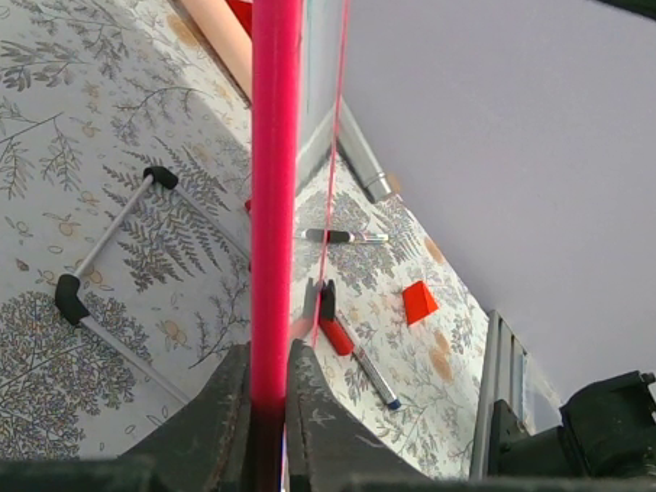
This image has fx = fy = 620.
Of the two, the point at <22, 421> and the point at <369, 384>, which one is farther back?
That's the point at <369, 384>.
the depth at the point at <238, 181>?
Looks like 50.1 cm.
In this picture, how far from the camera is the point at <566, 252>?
I'd estimate 83.5 cm.
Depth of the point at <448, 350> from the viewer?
It's about 66.5 cm away.
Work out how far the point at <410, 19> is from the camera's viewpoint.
I'd estimate 78.4 cm.
